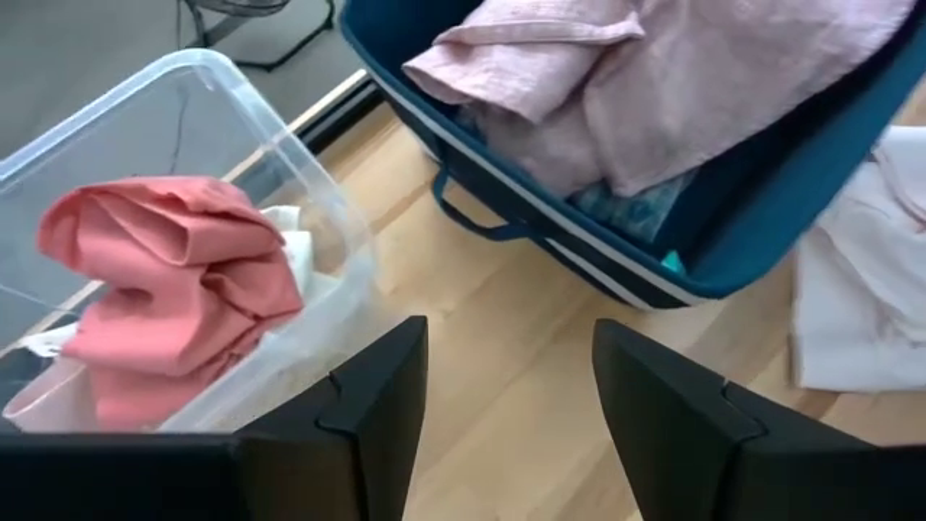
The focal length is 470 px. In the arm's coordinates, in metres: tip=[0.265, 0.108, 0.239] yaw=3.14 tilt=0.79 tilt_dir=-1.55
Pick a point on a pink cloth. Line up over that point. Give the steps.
Pink cloth: at (167, 282)
Where the gripper would land: (491, 436)
Offset right in the picture ≈ -0.170 m
Offset up in the picture ≈ 0.067 m
Picture right, in the arm's axes = (cos(yaw), sin(yaw)) = (cos(3.14), sin(3.14)) = (-1.000, 0.002)
Picture up, in the arm's axes = (-sin(yaw), cos(yaw)) = (-0.002, -1.000)
Move = offset right × picture right + offset up × picture up = -0.170 × (-1.000, 0.002) + 0.067 × (-0.002, -1.000) = (0.170, -0.067) m
Goal = tip + move = (0.265, 0.108) + (0.170, -0.067) = (0.435, 0.041) m
Length of the move = √(0.170² + (-0.067)²) = 0.183 m
Lined up before the move (within 0.02 m)? 0.183 ≥ 0.02, so no
